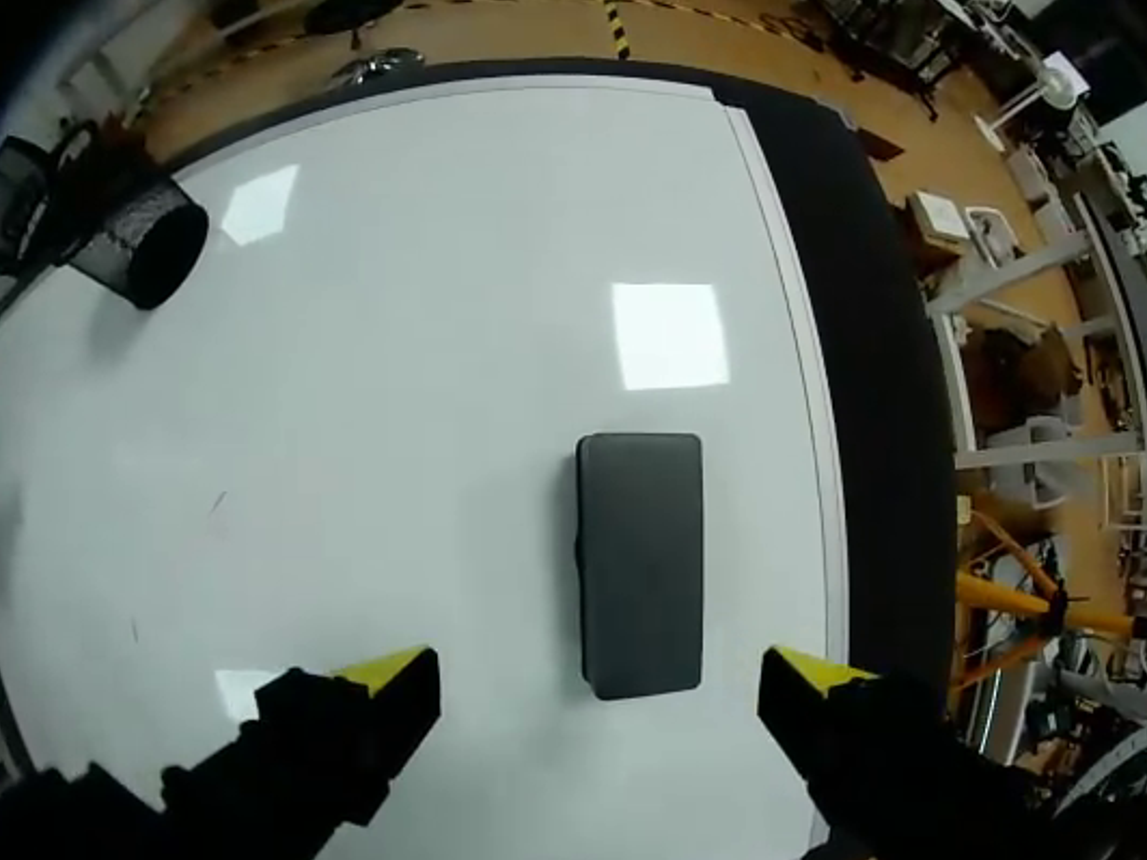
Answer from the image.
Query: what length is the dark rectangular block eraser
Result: 10.7 cm
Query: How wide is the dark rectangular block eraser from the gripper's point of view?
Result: 5.0 cm
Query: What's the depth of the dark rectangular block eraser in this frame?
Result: 17.7 cm
